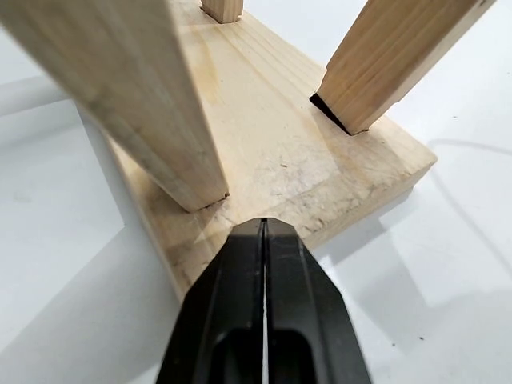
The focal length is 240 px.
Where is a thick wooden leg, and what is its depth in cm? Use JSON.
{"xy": [113, 52], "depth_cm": 4.1}
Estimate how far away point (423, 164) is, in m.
0.13
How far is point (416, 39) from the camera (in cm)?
9.9
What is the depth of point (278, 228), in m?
0.09
